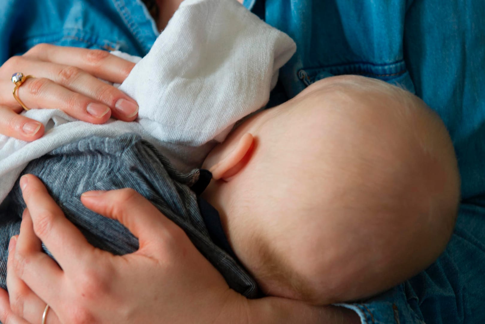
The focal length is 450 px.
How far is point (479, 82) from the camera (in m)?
0.277
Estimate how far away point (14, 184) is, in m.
0.233
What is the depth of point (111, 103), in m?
0.246
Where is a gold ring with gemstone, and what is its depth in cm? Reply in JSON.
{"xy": [17, 83], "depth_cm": 26.5}
